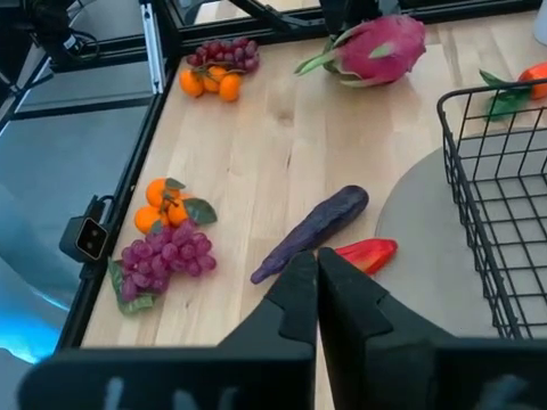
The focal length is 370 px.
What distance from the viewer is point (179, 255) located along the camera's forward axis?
1.408ft

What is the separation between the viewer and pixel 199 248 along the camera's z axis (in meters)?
0.436

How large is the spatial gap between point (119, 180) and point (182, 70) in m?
0.265

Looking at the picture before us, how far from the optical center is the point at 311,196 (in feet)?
1.586

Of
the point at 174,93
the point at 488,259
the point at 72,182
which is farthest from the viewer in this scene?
the point at 72,182

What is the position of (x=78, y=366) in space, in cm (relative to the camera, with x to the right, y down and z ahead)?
(-1.9, 1.6, 3.6)

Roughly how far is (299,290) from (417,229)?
38.7cm

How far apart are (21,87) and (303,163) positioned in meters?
2.846

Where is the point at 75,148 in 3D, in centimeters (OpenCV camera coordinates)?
(-110.3, -31.5, 206.2)

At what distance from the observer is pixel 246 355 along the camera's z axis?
1.38 inches

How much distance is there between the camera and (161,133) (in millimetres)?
616

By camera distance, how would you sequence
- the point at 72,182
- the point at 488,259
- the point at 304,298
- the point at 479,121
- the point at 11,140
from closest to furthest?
the point at 304,298
the point at 488,259
the point at 479,121
the point at 72,182
the point at 11,140

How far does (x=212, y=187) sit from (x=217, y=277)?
0.460 ft

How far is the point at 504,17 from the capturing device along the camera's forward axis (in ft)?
1.972

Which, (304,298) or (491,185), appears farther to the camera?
(491,185)

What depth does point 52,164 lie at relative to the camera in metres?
2.026

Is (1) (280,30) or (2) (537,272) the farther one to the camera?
(1) (280,30)

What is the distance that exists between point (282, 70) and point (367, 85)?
167 millimetres

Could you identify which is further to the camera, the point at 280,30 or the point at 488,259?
the point at 280,30

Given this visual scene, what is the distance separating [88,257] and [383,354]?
0.485m

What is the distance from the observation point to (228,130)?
1.925 feet

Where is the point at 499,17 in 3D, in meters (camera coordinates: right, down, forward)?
(0.376, -0.311, 0.604)

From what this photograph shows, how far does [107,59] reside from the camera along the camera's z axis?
29.98 inches
